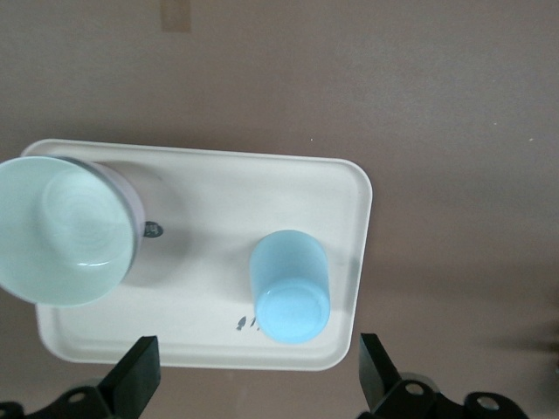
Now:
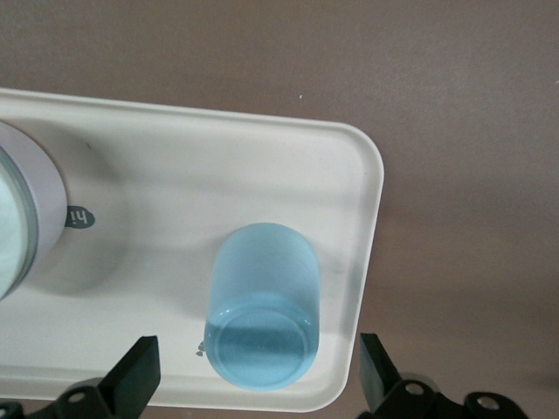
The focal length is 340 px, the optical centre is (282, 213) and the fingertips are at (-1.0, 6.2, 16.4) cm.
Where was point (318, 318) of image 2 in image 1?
[329, 296]
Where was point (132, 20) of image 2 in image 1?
[191, 92]
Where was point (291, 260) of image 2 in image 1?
[308, 256]
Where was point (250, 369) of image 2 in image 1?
[285, 329]
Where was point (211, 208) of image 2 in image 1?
[248, 220]
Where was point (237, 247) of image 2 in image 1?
[268, 248]
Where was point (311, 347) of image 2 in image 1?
[325, 314]
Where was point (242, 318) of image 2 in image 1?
[279, 296]
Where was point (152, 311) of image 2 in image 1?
[204, 297]
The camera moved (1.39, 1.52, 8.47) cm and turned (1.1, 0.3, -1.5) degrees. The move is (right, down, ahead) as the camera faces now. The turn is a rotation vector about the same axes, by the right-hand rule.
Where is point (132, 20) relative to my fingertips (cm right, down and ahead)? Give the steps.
Same point in image 1: (191, 92)
Lens distortion: small
Without the rotation = (191, 92) rotated by (-1.1, -0.3, 1.5) degrees = (193, 97)
Shift in y = 97 - 20 = 77 px
Pixels from centre = 97 - 213 = -116 px
Depth = (focal length * move down - pixels from centre * move ahead) / shift = (340 * 1.52 - (-116) * 8.47) / 77 = (516.8 - (-982.52)) / 77 = 1499.32 / 77 = 19.5 cm
Right of the camera ≈ -8.7 cm
Down from the camera ≈ -11.2 cm
Offset = (right, down, depth) - fingertips = (-8.7, -11.2, 19.5) - (-1.0, 6.2, 16.4) = (-7.7, -17.4, 3.1) cm
Between the fingers? no
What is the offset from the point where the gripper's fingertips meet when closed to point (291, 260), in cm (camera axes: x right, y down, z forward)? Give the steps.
Same point in image 1: (308, 256)
Lens distortion: small
Without the rotation = (308, 256) rotated by (-1.1, -0.3, 1.5) degrees = (305, 263)
Shift in x = 305 - 291 = 14 px
Pixels from centre = 305 - 282 = 23 px
Depth = (focal length * move right - pixels from centre * move ahead) / shift = (340 * 1.39 - 23 * 8.47) / 14 = (472.6 - 194.81) / 14 = 277.79 / 14 = 19.8 cm
Right of the camera = (x - centre x) * depth / focal length = (291 - 282) * 19.8 / 340 = 0.5 cm
Down from the camera = (y - centre y) * depth / focal length = (260 - 213) * 19.8 / 340 = 2.7 cm
Offset = (right, down, depth) - fingertips = (0.5, 2.7, 19.8) - (-1.0, 6.2, 16.4) = (1.5, -3.5, 3.4) cm
Between the fingers? no
